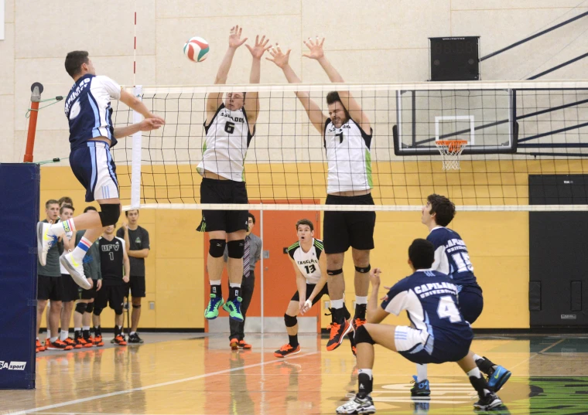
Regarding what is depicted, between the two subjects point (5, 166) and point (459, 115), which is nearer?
point (5, 166)

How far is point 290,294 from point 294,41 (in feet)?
16.1

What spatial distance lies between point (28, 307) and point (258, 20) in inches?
679

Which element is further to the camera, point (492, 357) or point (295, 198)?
point (295, 198)

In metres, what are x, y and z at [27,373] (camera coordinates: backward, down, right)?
(-13.09, 1.43, -2.29)

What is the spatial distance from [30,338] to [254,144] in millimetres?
16214

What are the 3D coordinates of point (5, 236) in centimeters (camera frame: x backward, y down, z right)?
(-1339, 25, -254)

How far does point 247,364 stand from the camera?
58.6ft

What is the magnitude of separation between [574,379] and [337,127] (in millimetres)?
3633

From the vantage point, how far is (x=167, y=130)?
97.2 ft

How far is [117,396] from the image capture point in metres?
12.5

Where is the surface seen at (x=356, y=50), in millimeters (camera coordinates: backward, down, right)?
(-29328, -3030, 1202)

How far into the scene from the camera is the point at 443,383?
1432 cm

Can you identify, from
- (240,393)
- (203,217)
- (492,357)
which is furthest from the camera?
(492,357)

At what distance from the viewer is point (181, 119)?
30.1 m

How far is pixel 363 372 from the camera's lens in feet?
35.5

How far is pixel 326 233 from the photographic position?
15734mm

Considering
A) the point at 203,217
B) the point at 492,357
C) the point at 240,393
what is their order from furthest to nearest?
1. the point at 492,357
2. the point at 203,217
3. the point at 240,393

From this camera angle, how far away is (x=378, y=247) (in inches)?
1136

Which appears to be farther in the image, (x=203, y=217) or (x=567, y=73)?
(x=567, y=73)

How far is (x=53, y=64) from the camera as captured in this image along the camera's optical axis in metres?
30.5

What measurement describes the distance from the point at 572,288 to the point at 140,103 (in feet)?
52.7

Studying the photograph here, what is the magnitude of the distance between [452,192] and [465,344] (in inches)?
700
